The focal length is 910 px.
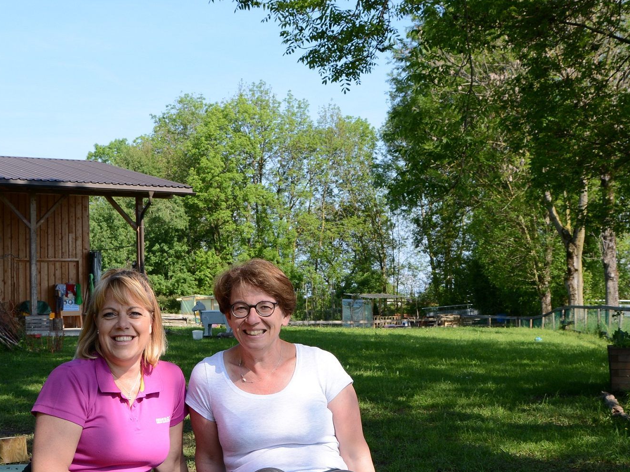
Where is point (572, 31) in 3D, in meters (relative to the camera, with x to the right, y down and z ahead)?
(4.19, -3.34, 15.35)

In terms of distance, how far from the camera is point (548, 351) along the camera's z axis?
1780 cm

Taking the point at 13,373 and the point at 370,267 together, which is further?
the point at 370,267

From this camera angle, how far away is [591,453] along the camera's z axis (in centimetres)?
697

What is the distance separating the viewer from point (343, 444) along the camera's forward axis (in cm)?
348

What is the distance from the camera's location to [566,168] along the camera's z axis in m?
15.4

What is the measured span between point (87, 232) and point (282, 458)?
975 inches

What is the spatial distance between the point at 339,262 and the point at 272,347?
184 feet

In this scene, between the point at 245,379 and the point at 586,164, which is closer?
the point at 245,379

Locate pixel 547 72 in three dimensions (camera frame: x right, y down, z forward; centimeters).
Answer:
(395, -278, 1594)

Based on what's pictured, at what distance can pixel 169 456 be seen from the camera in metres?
3.46

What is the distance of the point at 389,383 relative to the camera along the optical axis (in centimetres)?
1156

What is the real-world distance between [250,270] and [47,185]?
69.1 ft

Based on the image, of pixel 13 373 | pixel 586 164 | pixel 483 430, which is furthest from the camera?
pixel 586 164

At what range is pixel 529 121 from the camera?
15.7 m

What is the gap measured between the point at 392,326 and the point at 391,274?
20250 mm

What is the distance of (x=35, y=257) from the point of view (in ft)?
83.8

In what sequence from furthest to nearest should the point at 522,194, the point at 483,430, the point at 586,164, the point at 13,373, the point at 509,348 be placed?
the point at 522,194 → the point at 509,348 → the point at 586,164 → the point at 13,373 → the point at 483,430

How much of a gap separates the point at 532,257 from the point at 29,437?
3697 centimetres

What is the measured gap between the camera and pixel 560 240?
40.3m

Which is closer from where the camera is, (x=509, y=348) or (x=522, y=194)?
(x=509, y=348)

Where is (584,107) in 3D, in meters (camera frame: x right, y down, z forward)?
(4.40, -2.10, 15.37)

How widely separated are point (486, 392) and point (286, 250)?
47.1 m
